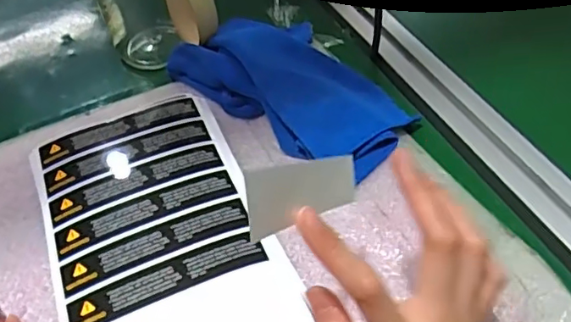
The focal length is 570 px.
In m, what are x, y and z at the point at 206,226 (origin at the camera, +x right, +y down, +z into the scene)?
(-0.050, 0.041, 0.361)

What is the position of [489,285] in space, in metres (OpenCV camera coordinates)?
(0.101, 0.062, 0.285)

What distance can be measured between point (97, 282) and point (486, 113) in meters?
0.311

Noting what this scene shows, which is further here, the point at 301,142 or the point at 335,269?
the point at 301,142

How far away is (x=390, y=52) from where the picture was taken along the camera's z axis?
1.635 ft

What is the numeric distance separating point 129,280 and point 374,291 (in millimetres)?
166

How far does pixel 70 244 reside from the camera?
36.1 centimetres

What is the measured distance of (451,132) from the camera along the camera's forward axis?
44.3 cm

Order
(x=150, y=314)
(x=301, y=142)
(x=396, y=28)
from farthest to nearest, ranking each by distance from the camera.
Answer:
1. (x=396, y=28)
2. (x=301, y=142)
3. (x=150, y=314)

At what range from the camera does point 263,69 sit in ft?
1.466

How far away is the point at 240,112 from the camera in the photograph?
1.510 feet

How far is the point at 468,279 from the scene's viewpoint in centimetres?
26.9

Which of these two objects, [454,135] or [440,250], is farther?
[454,135]

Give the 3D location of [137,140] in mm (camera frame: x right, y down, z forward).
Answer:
(-107, -15, 414)

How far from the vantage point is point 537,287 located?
0.338m

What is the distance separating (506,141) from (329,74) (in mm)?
145

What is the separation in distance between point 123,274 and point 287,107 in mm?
170

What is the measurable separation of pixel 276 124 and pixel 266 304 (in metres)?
0.152

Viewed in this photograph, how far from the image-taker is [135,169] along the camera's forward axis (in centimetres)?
39.6

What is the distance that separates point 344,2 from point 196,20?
0.165 m

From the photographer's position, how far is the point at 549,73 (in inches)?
46.27

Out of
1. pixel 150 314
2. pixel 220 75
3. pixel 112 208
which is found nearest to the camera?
pixel 150 314

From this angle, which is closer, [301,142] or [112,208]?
[112,208]
